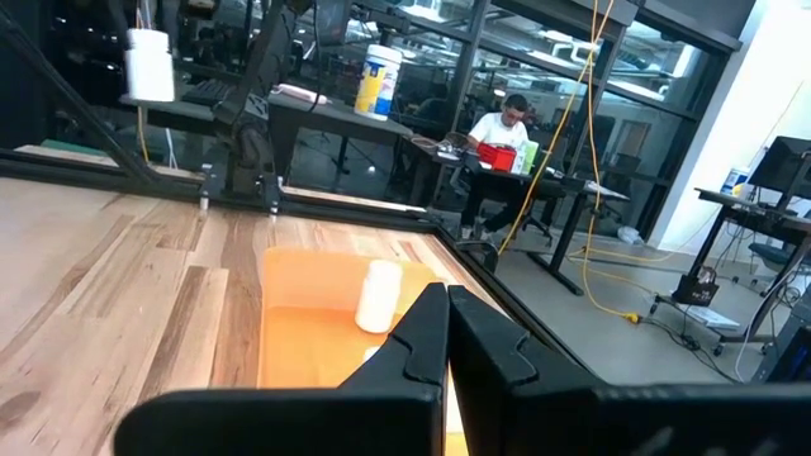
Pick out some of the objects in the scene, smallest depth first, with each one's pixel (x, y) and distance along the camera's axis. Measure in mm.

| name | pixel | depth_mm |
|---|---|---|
| orange plastic bin | [311, 337] | 413 |
| white container | [150, 72] | 431 |
| white container | [380, 291] | 440 |
| black standing desk | [288, 114] | 1212 |
| white container | [374, 99] | 1349 |
| black standing desk | [425, 179] | 2604 |
| black standing desk | [745, 215] | 2715 |
| black standing desk | [553, 183] | 2962 |
| office chair | [612, 179] | 4337 |

